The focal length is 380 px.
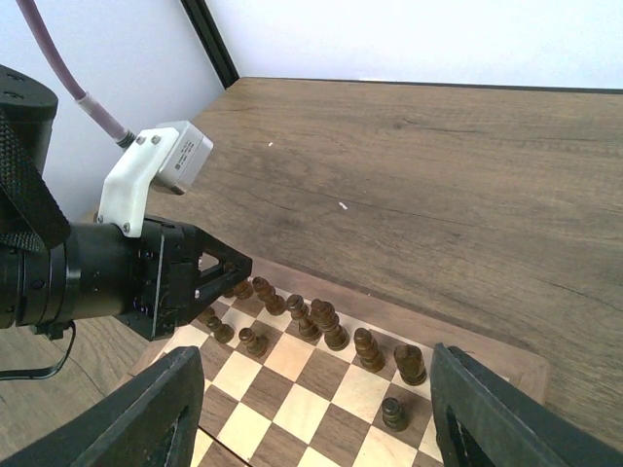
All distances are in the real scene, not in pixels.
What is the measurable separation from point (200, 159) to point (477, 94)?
0.38 metres

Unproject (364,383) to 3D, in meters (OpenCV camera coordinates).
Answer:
(0.037, 0.102, 0.256)

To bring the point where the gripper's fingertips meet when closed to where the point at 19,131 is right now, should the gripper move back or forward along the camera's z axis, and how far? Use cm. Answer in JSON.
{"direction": "forward", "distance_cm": 4.9}

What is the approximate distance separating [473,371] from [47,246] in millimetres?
184

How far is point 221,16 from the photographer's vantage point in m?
0.68

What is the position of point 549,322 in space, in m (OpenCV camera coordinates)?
(0.172, 0.064, 0.270)

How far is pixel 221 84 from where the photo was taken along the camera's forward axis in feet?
2.57

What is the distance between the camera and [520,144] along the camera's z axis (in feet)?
1.29

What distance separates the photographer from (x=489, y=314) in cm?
28.7

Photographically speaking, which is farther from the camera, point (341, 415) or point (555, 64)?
point (555, 64)

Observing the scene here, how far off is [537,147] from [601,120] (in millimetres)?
70

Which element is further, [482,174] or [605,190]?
[482,174]

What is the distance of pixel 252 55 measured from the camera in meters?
0.71

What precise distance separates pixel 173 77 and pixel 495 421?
765mm

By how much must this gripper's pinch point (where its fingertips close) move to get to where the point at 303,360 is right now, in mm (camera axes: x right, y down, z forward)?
(-6, 60, 186)

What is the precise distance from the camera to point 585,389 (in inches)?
9.34

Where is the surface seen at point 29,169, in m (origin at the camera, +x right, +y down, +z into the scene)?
(-0.114, -0.026, 0.153)

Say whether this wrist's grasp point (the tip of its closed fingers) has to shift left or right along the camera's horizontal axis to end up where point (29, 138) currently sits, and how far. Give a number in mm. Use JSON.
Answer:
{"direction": "left", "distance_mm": 113}

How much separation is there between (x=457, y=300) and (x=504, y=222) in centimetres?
9.1

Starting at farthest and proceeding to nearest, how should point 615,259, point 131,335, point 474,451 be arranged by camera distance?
point 131,335, point 615,259, point 474,451

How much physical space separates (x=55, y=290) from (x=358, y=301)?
0.20 metres

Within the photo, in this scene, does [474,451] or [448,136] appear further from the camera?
[448,136]

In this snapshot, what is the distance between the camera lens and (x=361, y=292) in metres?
0.33

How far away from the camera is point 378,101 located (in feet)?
1.74

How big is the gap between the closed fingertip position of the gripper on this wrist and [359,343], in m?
0.15

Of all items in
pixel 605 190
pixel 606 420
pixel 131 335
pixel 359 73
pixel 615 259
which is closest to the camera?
pixel 606 420

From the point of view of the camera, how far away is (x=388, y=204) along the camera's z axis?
393mm
